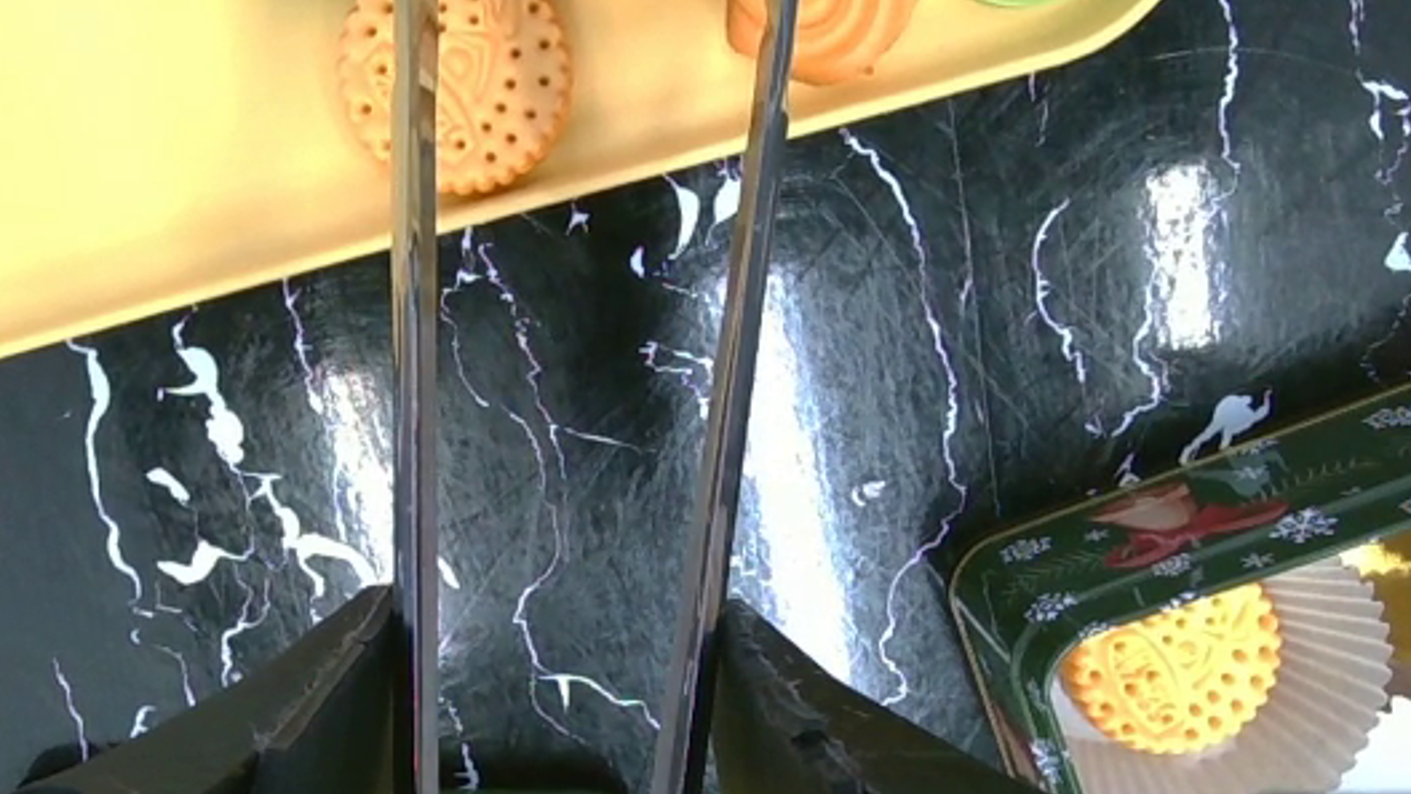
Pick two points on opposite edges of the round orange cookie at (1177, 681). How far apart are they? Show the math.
Actual size ~ 4.5 cm
Edges: (1085, 713), (1278, 648)
Size in pixels = sqrt((1278 - 1085)**2 + (713 - 648)**2) = 204 px
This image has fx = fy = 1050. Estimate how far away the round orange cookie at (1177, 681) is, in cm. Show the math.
Depth = focal length * actual size / size in pixels = 1050 * 4.5 / 204 = 23.2 cm
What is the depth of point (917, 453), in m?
0.24
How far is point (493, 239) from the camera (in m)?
0.23
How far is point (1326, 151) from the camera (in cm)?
22.0
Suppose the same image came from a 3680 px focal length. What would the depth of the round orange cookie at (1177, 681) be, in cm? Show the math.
Depth = focal length * actual size / size in pixels = 3680 * 4.5 / 204 = 81.2 cm
